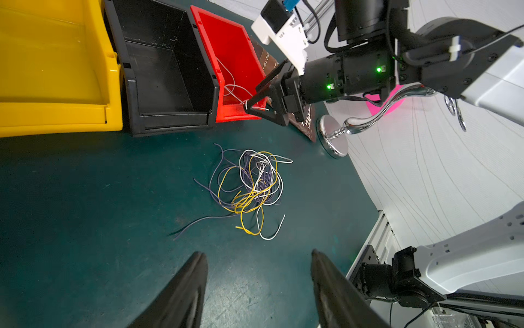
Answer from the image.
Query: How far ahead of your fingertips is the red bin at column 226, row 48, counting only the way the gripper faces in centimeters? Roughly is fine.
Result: About 40 cm along the axis.
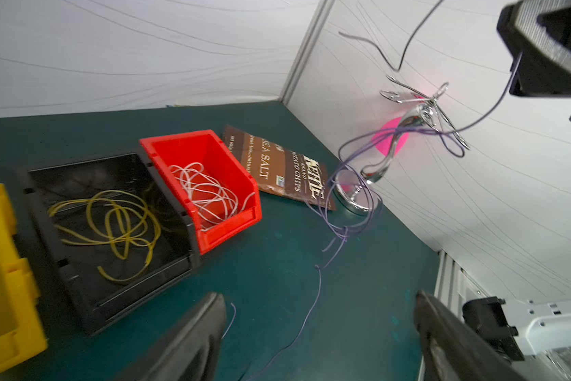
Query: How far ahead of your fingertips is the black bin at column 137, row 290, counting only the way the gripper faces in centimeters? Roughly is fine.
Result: About 11 cm along the axis.
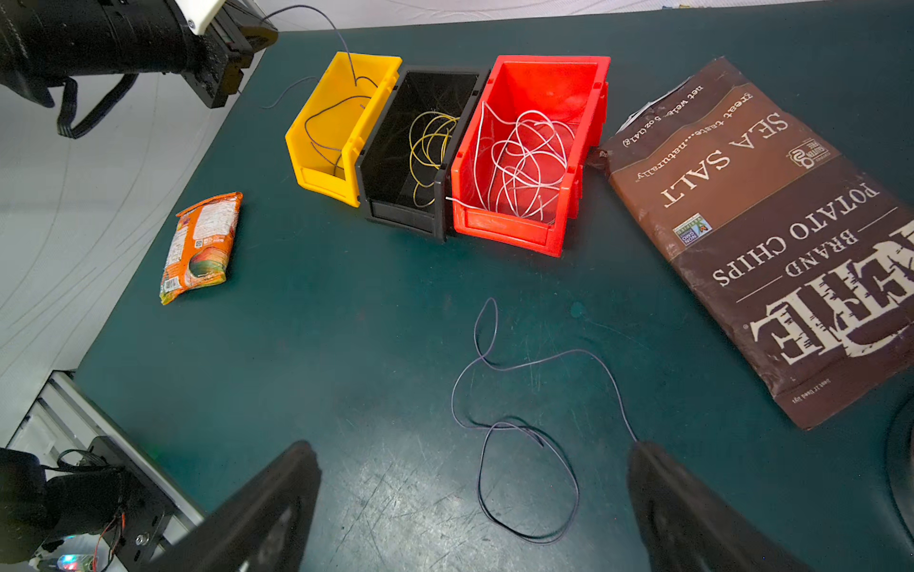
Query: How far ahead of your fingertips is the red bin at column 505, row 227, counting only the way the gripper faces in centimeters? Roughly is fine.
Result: About 26 cm along the axis.
